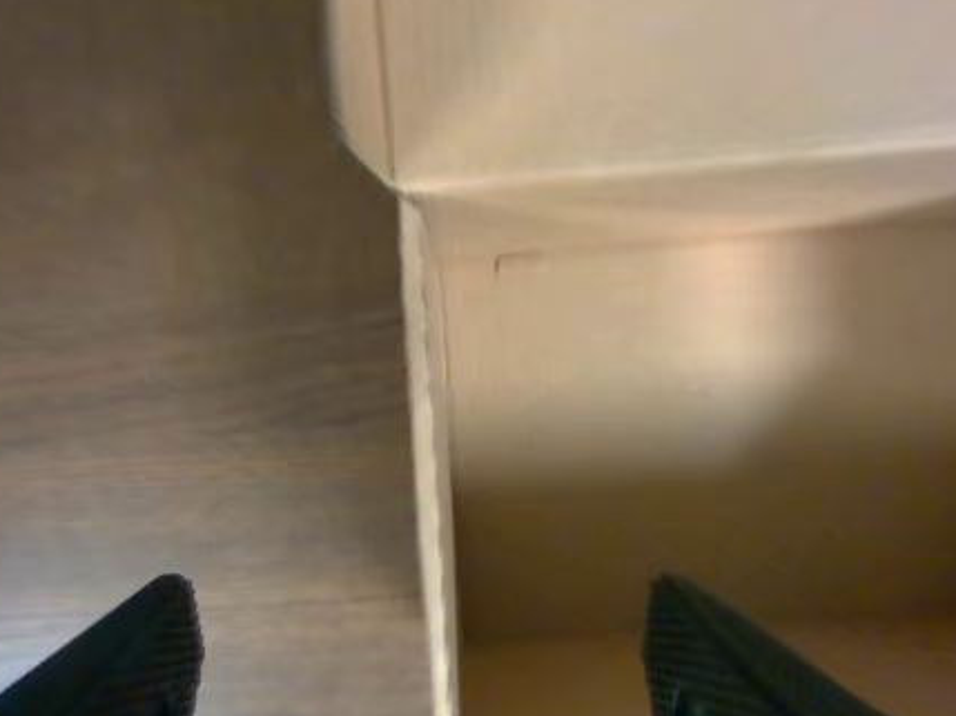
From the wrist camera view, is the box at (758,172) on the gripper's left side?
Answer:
no
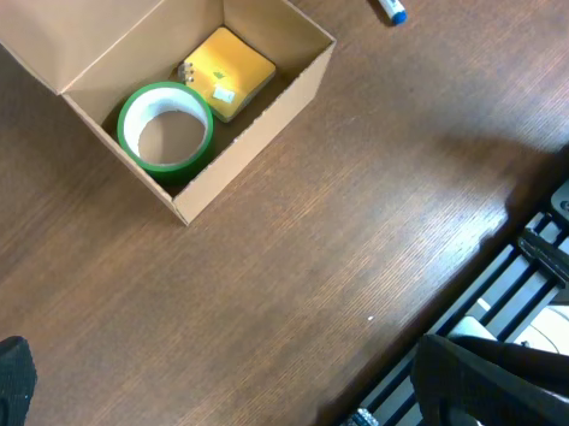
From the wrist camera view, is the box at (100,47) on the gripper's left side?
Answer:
yes
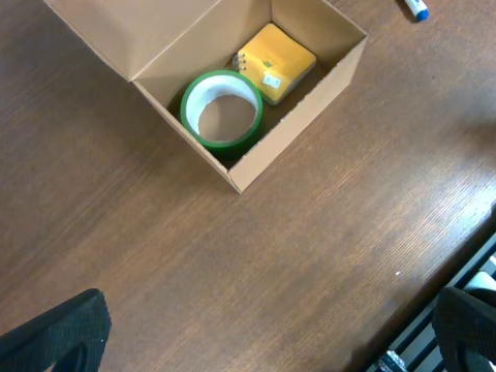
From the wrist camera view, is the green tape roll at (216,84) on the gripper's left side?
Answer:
yes
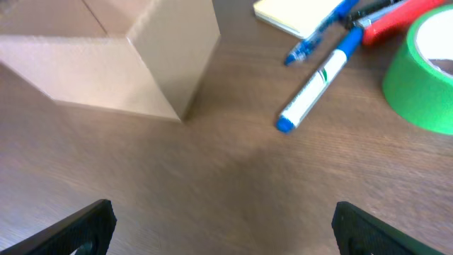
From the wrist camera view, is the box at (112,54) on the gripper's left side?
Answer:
yes
